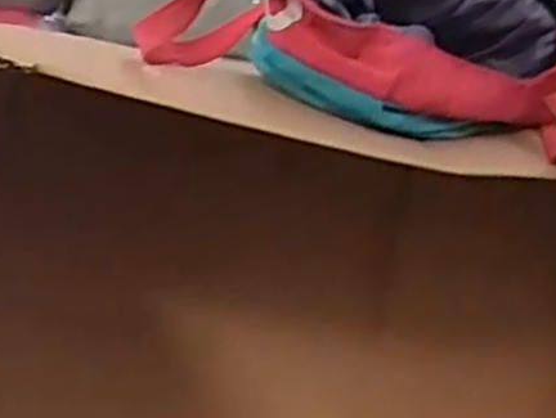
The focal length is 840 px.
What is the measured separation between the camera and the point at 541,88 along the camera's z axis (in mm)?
556

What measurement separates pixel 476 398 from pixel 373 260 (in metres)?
0.187

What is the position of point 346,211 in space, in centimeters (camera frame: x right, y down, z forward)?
(7.6, 0.4, 95.7)

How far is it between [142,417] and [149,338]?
10.8 cm

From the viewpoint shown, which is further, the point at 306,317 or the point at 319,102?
the point at 306,317

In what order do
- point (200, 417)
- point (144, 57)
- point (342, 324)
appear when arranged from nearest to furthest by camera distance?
point (144, 57) → point (342, 324) → point (200, 417)

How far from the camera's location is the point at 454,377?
33.80 inches

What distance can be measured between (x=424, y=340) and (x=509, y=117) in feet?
1.273

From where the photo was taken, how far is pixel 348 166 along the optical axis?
0.944 m

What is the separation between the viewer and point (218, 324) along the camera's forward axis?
3.628 ft

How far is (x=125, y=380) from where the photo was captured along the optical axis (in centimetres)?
114.9

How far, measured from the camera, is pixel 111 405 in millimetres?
1141

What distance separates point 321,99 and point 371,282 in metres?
0.434

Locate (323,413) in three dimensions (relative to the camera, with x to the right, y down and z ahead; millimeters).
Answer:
(56, 251, 1028)

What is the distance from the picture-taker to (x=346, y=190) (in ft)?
3.126

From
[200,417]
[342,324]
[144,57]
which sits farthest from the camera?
[200,417]

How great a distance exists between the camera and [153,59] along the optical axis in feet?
1.744

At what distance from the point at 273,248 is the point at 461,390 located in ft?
0.998

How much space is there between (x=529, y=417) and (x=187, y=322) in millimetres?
500

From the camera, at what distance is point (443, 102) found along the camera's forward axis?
0.546m

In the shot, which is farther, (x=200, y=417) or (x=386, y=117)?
(x=200, y=417)

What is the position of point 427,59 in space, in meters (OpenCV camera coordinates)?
(0.090, -0.090, 0.529)
